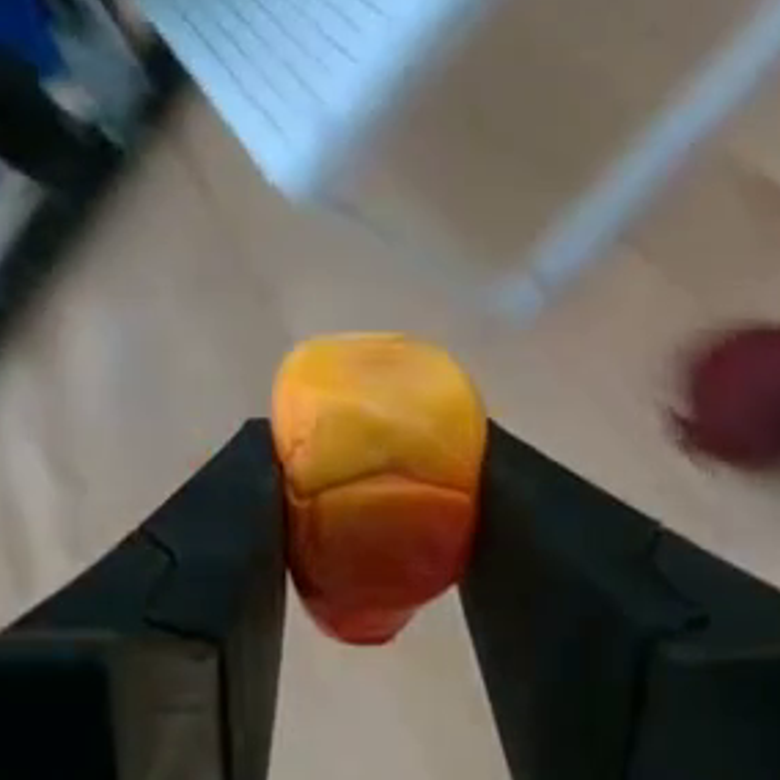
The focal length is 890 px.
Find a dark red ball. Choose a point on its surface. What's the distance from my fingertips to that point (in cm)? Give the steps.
Where the fingertips would meet: pixel (362, 454), depth: about 10.9 cm
Dark red ball: pixel (770, 391), depth: about 24.8 cm
Forward = object depth - fingertip depth = 24.8 - 10.9 = 13.9 cm
Right of the fingertips: about 12.8 cm
Down from the fingertips: about 0.6 cm
Straight-line distance = sqrt(forward^2 + right^2 + down^2) = sqrt(13.9^2 + 12.8^2 + 0.6^2) = 18.9 cm
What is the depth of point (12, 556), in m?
0.571
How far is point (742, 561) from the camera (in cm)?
27.6
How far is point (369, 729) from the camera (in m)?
0.348
